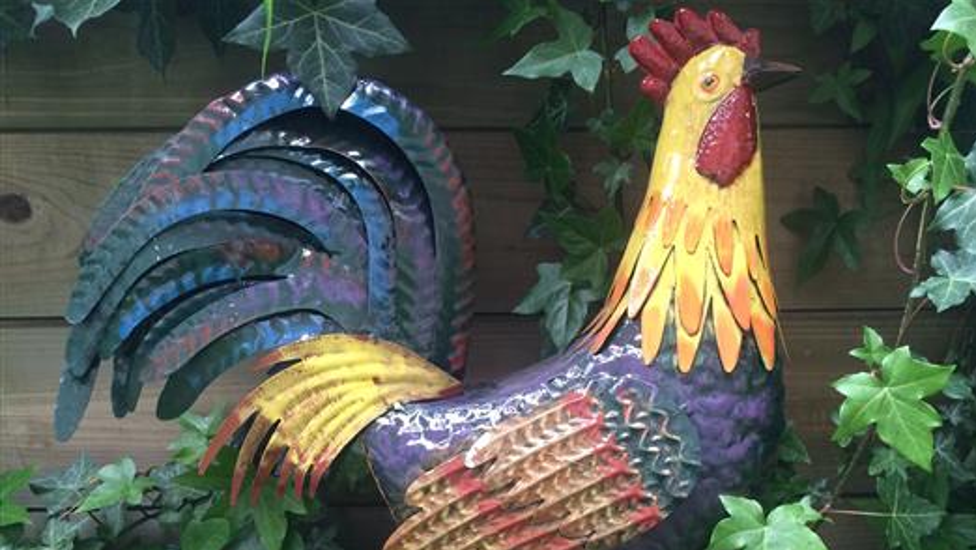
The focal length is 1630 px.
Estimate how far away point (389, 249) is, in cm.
122.0
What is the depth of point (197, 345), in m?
1.196
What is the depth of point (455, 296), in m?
1.244
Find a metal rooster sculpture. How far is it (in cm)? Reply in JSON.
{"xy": [399, 347], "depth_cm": 122.5}
